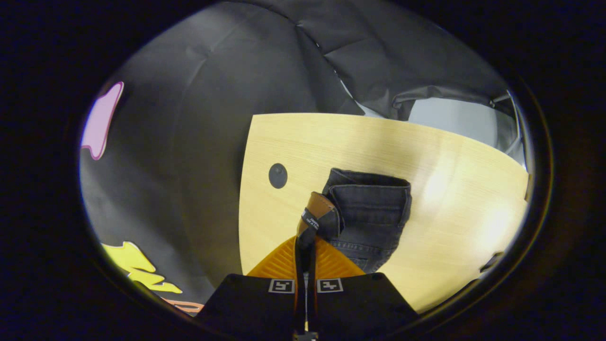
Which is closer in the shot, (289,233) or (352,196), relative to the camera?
(352,196)

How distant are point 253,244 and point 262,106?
45.0cm

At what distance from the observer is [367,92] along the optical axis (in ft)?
2.156

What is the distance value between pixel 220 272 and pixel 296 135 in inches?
21.60

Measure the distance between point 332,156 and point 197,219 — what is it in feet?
1.163

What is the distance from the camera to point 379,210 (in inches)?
7.17

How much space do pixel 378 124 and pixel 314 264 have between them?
211 millimetres

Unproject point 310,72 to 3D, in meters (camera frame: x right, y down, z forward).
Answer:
(0.022, -0.370, 0.384)

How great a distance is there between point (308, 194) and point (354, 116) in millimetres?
171

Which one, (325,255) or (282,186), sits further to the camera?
(282,186)

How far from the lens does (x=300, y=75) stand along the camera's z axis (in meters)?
0.361

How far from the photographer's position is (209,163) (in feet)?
0.976

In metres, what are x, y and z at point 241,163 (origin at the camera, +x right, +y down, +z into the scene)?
(-0.170, -0.032, 0.391)

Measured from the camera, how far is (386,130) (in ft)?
0.606

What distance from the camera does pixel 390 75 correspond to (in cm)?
50.9

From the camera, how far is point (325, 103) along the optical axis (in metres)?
0.522

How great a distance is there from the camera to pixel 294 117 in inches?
11.22

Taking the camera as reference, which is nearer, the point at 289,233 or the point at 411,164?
the point at 411,164

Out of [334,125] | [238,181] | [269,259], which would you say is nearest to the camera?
[269,259]

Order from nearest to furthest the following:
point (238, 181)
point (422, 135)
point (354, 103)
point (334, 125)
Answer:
point (422, 135), point (334, 125), point (238, 181), point (354, 103)

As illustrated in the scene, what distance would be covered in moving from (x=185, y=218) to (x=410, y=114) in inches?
46.24

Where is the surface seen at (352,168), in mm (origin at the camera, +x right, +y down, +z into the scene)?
(73, -9, 219)

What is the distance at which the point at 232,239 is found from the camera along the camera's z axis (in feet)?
1.381
